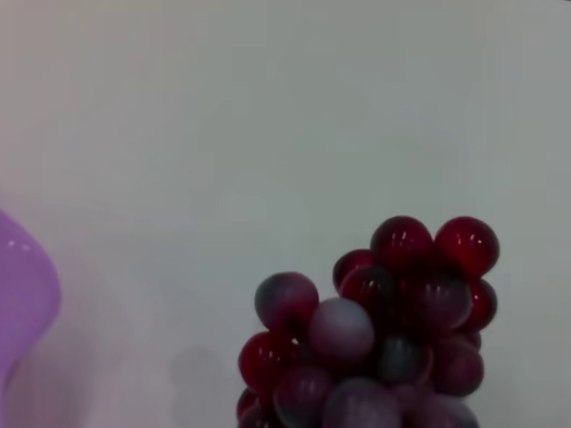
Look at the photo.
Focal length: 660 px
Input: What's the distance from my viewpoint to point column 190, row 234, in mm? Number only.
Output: 287
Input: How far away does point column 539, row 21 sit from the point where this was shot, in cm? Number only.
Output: 44
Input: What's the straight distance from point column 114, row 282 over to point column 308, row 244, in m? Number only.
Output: 0.08
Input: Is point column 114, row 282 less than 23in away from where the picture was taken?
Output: Yep.
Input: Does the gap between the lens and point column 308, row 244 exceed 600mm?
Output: Nope.
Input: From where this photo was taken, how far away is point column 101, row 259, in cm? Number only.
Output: 27
